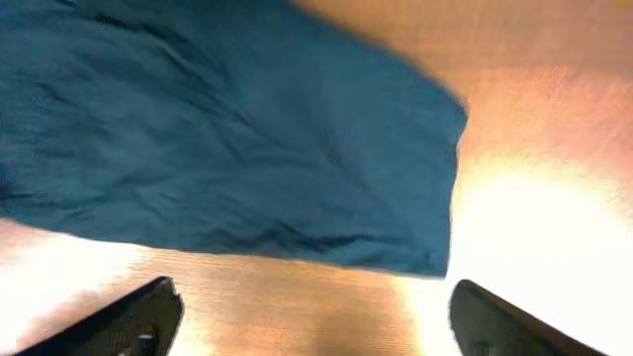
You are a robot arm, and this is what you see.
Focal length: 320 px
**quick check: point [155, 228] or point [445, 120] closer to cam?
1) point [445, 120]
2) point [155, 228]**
1

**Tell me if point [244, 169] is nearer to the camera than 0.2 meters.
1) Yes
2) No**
2

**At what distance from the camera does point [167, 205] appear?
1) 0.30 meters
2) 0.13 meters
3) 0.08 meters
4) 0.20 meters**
1

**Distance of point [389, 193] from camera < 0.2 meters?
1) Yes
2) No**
2

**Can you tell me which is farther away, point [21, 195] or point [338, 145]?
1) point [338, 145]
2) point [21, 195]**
2

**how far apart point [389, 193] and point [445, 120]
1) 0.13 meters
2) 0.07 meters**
2

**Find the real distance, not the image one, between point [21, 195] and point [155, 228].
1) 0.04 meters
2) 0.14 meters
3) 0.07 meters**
2

